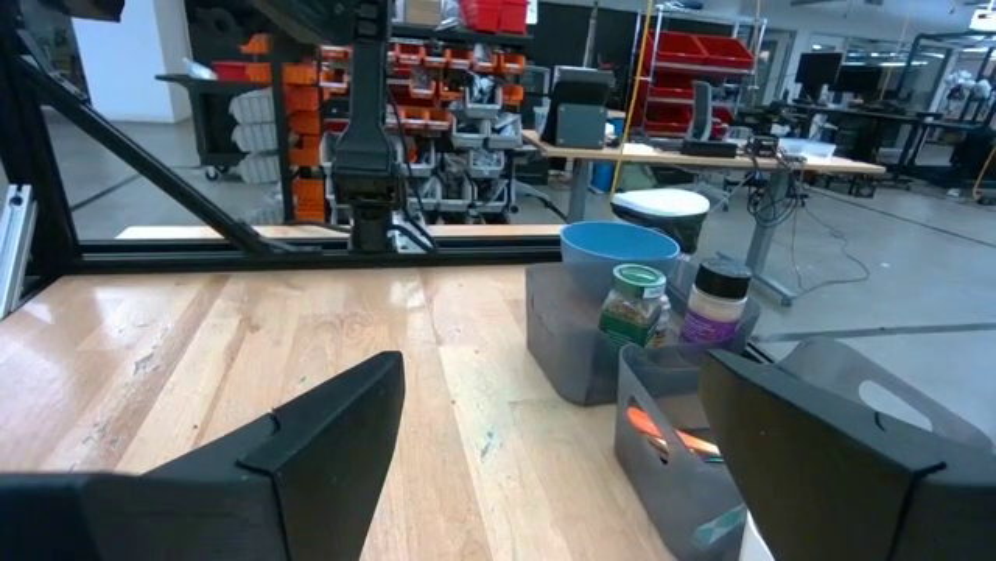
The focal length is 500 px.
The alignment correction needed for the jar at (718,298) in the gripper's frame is 17.9 cm to the right and 11.1 cm down.
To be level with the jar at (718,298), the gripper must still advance 31.0 cm.
